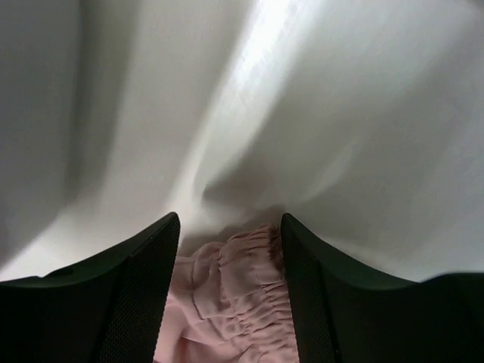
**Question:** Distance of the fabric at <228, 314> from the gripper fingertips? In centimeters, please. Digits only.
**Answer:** 4.7

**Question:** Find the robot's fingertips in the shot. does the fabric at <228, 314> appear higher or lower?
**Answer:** lower

